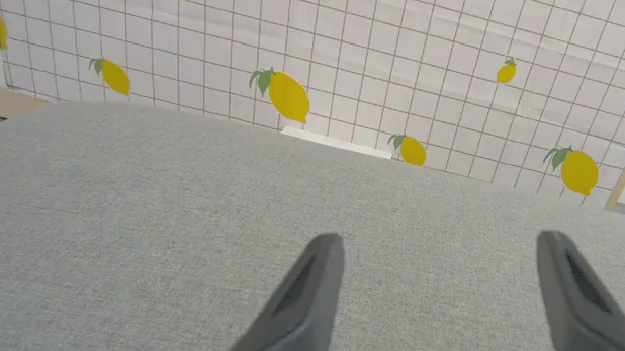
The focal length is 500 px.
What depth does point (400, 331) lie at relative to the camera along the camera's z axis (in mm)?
264

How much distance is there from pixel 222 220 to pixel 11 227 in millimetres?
118

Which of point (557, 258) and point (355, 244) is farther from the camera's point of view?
point (355, 244)

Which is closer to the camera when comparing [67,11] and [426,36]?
[426,36]

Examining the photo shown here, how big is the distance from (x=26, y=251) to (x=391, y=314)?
207 millimetres

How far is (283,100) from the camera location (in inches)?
40.33

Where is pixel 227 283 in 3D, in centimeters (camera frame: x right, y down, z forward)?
(-4.7, 6.1, 29.1)

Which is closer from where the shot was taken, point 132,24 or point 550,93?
point 550,93

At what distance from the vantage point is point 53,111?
50.5 cm

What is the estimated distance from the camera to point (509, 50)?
0.86 meters

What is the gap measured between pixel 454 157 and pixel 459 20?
10.38 inches

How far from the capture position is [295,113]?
40.55 inches

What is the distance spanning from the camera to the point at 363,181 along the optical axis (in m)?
0.42

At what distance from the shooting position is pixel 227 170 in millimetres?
408

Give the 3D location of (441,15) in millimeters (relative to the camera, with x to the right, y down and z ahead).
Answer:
(227, -286, 868)

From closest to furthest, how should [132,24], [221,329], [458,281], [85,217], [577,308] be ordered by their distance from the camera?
[577,308] < [221,329] < [458,281] < [85,217] < [132,24]

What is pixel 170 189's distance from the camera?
1.228 ft

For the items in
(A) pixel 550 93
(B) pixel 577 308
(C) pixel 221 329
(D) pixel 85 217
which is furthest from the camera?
(A) pixel 550 93

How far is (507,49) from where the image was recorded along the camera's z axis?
85.9 cm

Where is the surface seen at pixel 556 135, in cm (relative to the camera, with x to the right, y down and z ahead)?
(47.1, -8.4, 89.8)

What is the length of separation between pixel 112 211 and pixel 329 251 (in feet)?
0.90

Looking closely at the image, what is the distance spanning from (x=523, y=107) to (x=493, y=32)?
15.2 centimetres

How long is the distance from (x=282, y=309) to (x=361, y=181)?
0.34m
